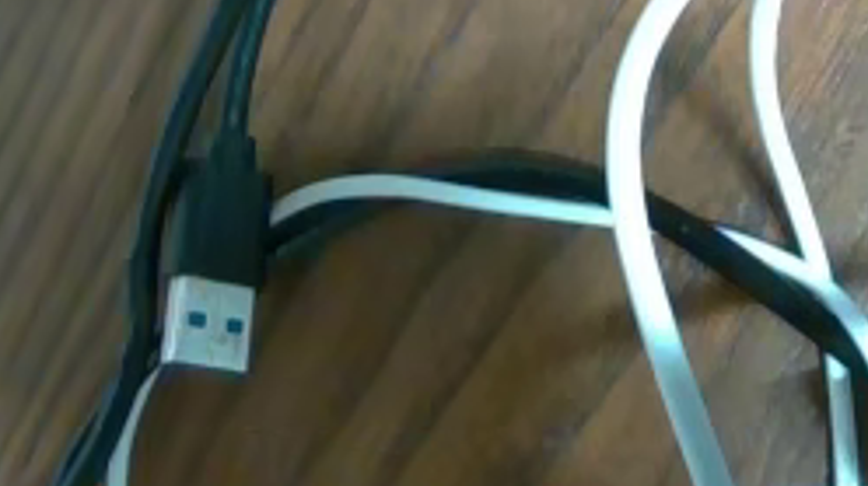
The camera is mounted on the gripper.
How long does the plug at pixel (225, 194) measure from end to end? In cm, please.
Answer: 3.4 cm
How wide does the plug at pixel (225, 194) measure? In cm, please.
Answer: 1.2 cm
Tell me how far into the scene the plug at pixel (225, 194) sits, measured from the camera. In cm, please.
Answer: 16.4 cm
